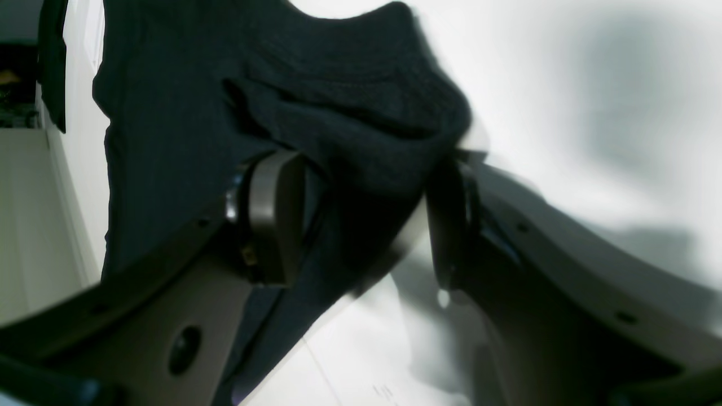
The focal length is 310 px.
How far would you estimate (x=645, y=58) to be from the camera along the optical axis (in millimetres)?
74

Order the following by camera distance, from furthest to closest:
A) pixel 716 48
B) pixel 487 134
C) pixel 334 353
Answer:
pixel 334 353 → pixel 487 134 → pixel 716 48

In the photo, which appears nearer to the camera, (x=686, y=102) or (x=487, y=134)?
(x=686, y=102)

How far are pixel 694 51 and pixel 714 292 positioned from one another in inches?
2.22

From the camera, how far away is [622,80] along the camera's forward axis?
7.7 centimetres

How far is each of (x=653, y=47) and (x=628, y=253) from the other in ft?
0.169

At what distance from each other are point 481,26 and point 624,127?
5.1 centimetres

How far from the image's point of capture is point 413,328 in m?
0.125

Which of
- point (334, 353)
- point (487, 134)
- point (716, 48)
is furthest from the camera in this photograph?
point (334, 353)

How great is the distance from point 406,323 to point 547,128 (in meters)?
0.087

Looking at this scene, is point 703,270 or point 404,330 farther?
point 404,330

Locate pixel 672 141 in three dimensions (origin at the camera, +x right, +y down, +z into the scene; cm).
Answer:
(7.4, -1.5, 7.3)

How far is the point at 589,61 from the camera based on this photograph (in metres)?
0.081

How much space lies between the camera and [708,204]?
70 millimetres

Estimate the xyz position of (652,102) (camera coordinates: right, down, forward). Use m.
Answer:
(0.071, -0.025, 0.074)

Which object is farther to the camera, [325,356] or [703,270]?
[325,356]

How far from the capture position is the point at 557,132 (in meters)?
0.088

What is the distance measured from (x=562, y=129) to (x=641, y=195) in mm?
25

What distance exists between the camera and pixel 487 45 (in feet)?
0.321

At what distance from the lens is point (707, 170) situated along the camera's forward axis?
0.229ft

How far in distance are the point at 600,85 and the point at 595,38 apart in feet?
0.040

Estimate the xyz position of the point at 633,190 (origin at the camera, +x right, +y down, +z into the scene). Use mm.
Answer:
(70, -3, 79)

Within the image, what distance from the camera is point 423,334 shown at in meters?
0.122
